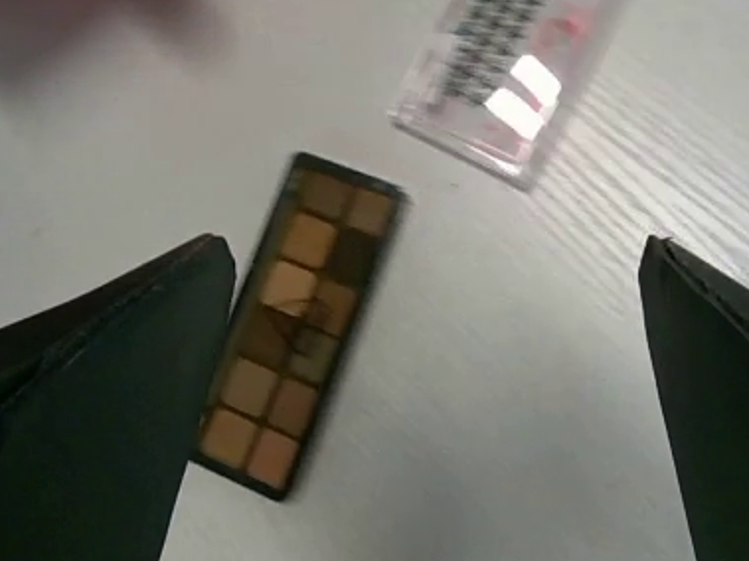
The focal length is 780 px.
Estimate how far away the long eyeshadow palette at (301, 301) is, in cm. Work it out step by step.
Actual size ≈ 13.1 cm
Edges: (232, 478), (353, 171)
Size in the image = √((353 − 232)² + (478 − 171)²) = 330 px
Distance = focal length × actual size ÷ size in the image = 780 × 13.1 ÷ 330 = 31.0 cm
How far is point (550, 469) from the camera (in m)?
0.291
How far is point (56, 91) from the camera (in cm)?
35.4
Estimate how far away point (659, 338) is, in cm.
13.9
